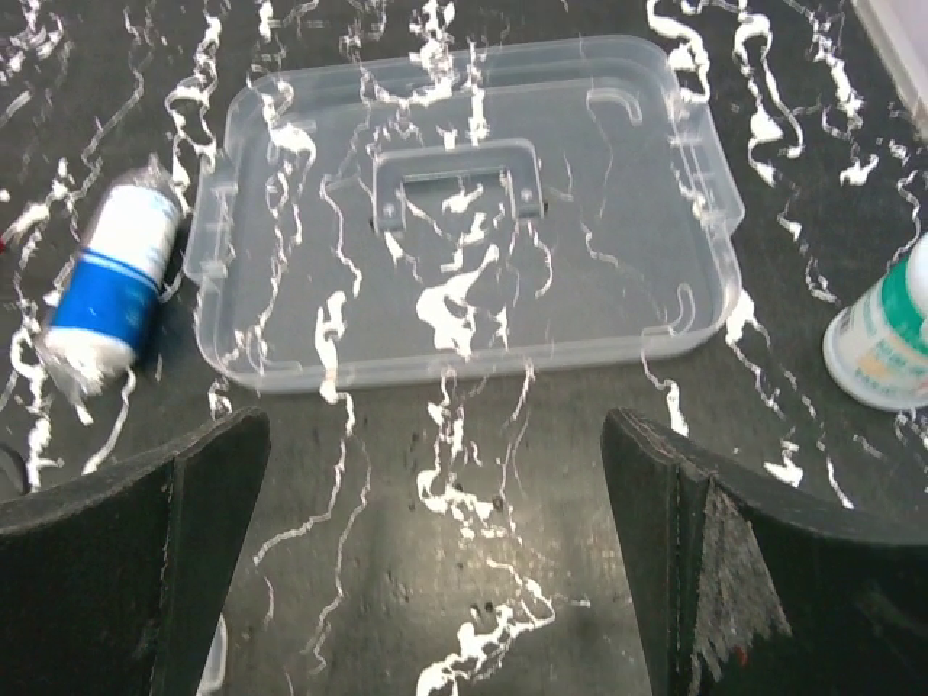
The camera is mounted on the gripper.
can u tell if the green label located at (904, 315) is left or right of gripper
right
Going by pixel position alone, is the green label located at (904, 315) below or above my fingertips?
above
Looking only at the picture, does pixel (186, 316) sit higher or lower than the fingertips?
higher
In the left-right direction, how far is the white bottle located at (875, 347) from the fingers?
15.5 cm right
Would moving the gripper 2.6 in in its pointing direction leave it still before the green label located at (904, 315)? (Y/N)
N
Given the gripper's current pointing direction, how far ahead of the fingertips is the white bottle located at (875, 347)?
~4.5 cm
